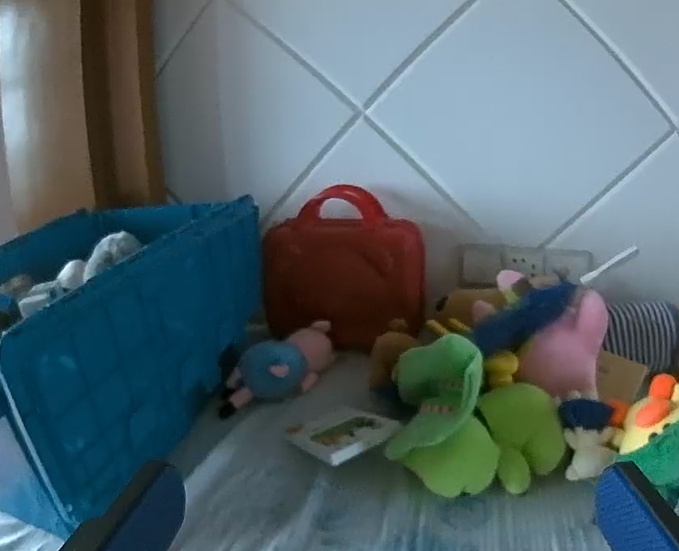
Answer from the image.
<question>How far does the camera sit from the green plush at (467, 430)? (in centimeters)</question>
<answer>Maybe 52 centimeters.</answer>
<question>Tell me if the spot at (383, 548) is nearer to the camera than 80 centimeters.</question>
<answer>yes</answer>
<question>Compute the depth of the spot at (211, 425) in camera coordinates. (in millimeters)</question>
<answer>Estimated at 721 millimeters.</answer>
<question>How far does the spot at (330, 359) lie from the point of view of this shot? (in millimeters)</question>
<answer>Roughly 852 millimeters from the viewpoint.</answer>
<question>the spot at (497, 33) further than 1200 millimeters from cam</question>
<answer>no</answer>
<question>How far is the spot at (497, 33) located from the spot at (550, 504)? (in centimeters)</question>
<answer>Close to 76 centimeters.</answer>
